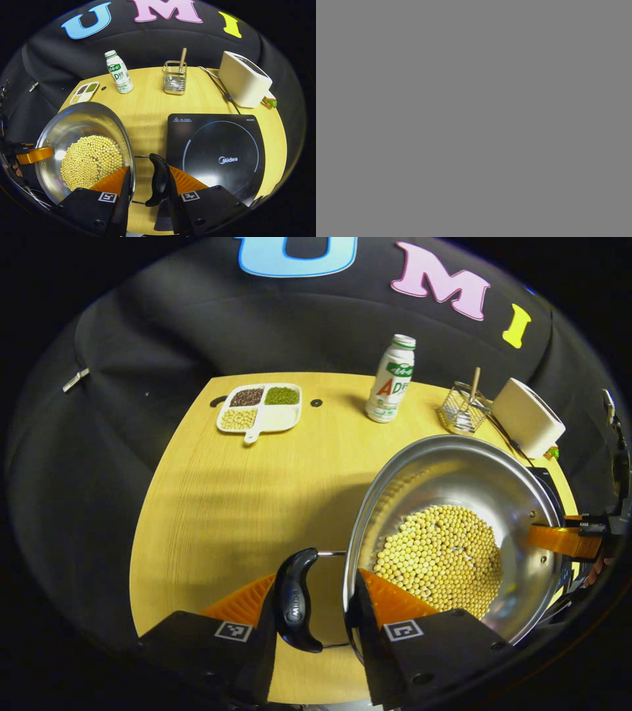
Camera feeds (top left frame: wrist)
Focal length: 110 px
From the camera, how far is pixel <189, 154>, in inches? 7.8in
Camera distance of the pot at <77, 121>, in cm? 18.7cm
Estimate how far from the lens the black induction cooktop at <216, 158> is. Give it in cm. 18.4cm
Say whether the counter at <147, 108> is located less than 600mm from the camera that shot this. yes
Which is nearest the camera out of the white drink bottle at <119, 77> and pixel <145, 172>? pixel <145, 172>
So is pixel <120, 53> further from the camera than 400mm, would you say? yes
